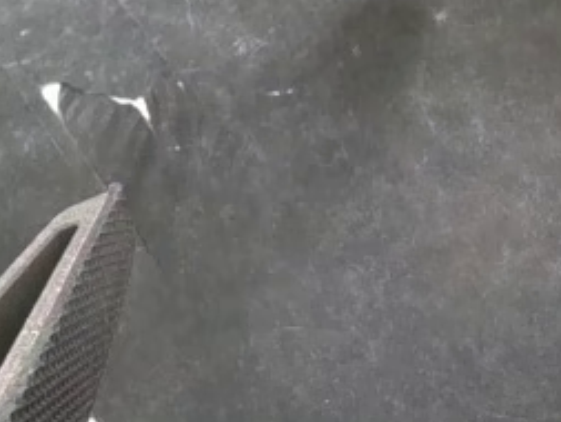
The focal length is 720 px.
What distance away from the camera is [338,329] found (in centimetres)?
25.2

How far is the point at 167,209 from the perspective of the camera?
0.946 feet

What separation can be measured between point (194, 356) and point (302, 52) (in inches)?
5.29

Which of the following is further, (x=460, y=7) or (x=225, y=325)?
(x=460, y=7)

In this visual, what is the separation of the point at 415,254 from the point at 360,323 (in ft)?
0.106

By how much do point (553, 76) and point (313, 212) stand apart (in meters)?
0.107

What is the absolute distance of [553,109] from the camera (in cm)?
27.0

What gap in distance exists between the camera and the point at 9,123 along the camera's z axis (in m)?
0.322

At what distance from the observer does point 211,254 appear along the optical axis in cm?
27.6

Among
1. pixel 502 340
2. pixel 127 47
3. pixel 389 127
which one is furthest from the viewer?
pixel 127 47

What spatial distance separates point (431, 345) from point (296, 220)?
7.0 cm

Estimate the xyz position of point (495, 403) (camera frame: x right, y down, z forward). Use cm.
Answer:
(7.1, 6.3, 22.9)

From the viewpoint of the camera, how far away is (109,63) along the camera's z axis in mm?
326

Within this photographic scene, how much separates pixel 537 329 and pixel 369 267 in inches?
2.47

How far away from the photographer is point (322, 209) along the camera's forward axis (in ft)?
0.899

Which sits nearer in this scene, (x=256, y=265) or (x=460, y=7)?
(x=256, y=265)

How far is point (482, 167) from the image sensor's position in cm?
26.7

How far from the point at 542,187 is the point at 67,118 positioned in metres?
0.197

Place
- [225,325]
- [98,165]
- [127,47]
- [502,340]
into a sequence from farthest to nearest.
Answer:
[127,47]
[98,165]
[225,325]
[502,340]

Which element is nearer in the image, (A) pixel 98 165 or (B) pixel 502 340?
(B) pixel 502 340

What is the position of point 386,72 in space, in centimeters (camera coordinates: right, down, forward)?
(4.4, -5.6, 29.4)

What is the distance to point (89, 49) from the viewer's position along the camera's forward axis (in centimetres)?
33.2

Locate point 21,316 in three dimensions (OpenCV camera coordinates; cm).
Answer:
(-3.9, 1.6, 11.2)
